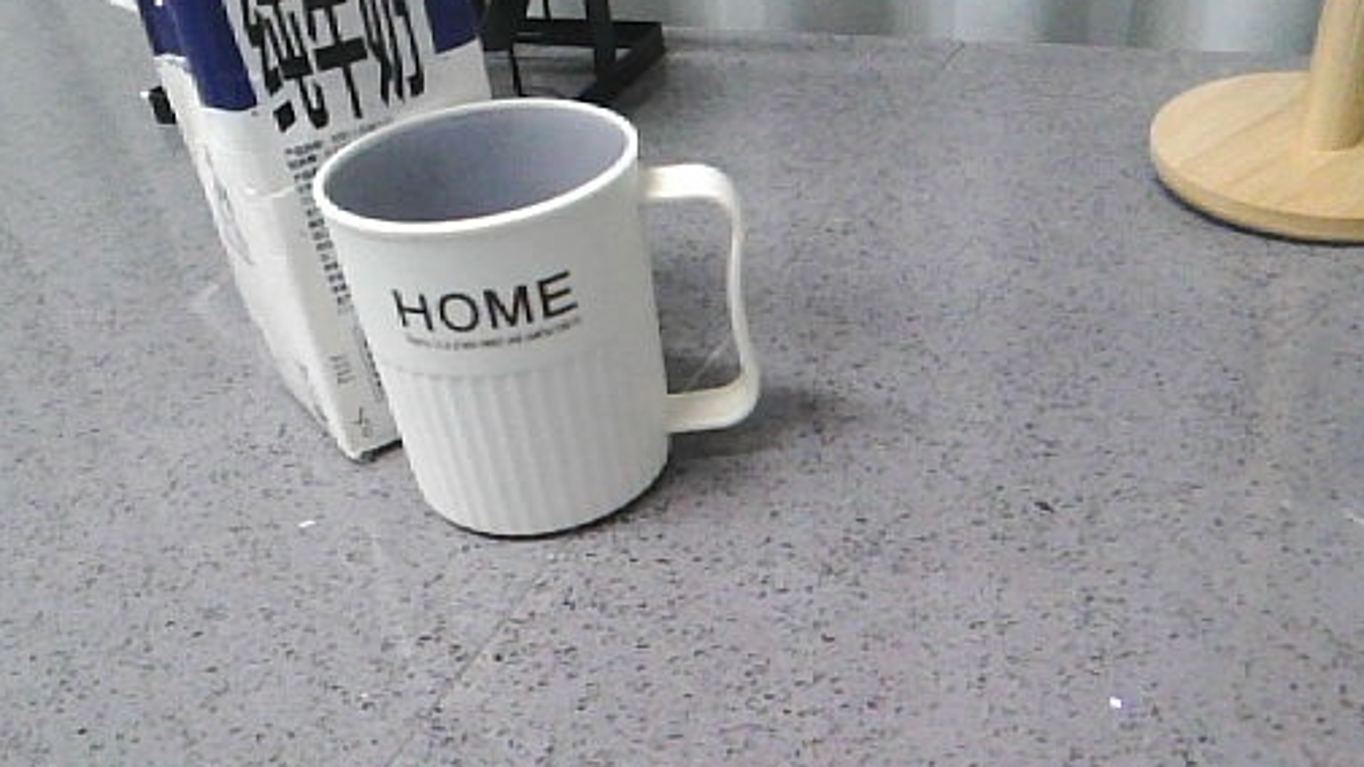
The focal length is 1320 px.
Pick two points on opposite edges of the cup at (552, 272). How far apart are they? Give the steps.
True size ≈ 11.2 cm
Endpoints: (493, 100), (631, 498)
Size in pixels = √((631 − 493)² + (498 − 100)²) = 421 px
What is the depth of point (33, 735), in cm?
32.1
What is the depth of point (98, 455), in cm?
42.2
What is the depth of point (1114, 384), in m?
0.40
